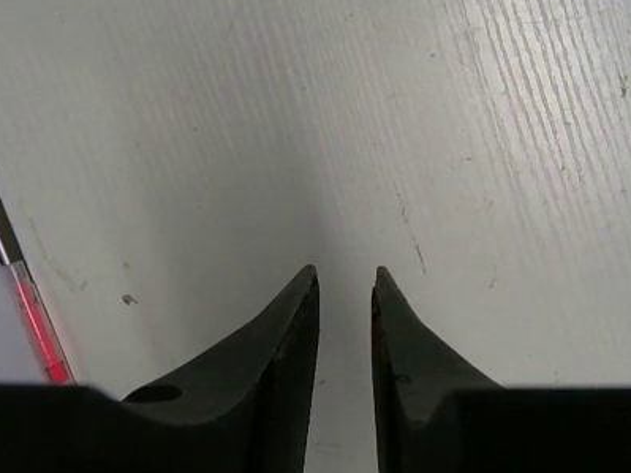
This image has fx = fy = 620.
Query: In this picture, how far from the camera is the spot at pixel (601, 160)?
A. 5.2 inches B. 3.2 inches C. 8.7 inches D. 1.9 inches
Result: C
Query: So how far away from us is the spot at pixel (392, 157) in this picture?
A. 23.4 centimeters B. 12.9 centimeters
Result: A
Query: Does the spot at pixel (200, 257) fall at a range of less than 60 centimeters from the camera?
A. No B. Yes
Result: B
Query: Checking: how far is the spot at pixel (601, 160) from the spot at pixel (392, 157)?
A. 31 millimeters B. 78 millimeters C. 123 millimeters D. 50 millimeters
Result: B
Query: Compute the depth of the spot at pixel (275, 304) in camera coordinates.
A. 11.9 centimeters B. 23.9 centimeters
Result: A
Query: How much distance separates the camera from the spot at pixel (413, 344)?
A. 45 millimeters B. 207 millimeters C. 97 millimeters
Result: C
